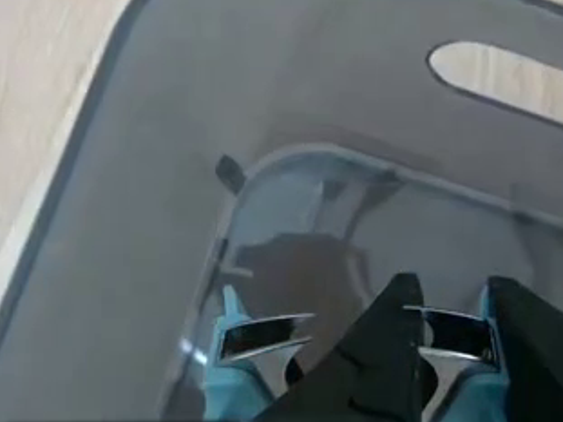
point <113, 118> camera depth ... 0.156 m
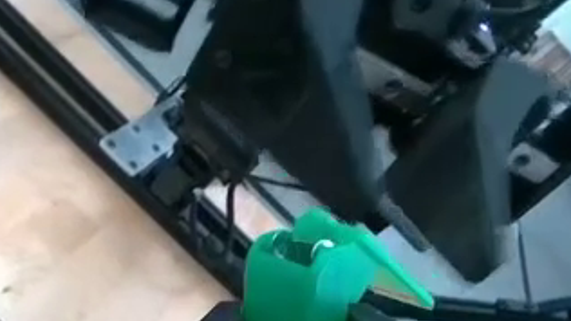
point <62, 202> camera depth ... 0.526 m
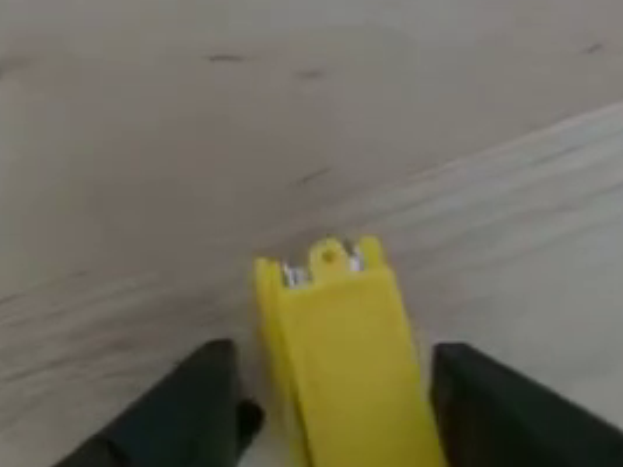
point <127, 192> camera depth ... 0.099 m
